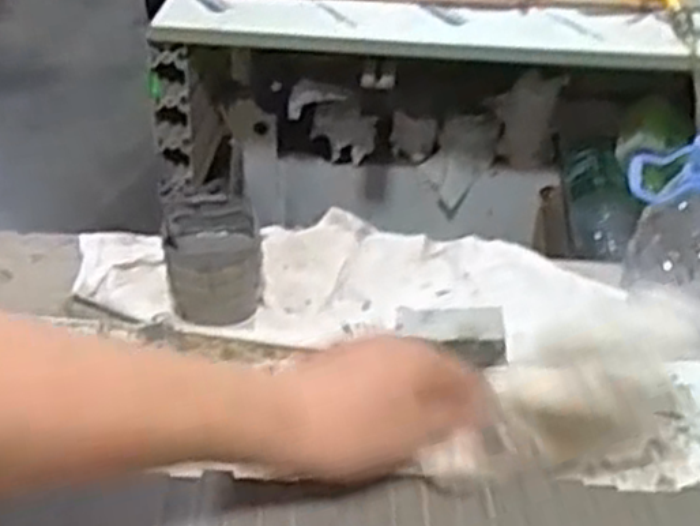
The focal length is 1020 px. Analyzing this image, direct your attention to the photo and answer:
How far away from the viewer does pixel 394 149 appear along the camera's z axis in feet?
5.505

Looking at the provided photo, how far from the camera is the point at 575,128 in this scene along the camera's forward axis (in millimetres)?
1619

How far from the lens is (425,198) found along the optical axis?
1.700m

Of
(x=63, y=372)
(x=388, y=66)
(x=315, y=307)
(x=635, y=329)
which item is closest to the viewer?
(x=63, y=372)

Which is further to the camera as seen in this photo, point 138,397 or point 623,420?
point 623,420

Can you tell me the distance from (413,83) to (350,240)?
88.5 cm

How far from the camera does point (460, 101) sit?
5.346ft

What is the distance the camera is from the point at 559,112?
5.298 feet

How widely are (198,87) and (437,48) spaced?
34.5 centimetres

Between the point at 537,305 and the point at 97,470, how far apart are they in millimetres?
376

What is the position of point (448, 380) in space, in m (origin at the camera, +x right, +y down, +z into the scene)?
(0.047, 0.056, 0.495)

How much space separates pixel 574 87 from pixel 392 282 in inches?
37.91

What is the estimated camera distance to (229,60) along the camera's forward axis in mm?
1519

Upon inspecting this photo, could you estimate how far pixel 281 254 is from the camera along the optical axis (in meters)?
0.756

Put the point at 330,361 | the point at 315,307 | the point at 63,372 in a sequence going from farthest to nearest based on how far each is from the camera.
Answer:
the point at 315,307 > the point at 330,361 > the point at 63,372

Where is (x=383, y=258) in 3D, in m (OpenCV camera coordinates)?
(0.025, -0.004, 0.758)

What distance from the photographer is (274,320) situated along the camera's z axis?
69.0 cm

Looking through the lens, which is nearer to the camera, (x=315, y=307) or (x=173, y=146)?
(x=315, y=307)

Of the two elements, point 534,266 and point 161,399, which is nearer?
point 161,399

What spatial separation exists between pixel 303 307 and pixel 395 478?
0.238 meters

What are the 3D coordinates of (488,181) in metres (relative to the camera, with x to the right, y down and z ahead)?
(0.228, -0.135, 1.686)

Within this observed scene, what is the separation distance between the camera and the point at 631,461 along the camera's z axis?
1.938ft

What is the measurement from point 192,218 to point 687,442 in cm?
34.4
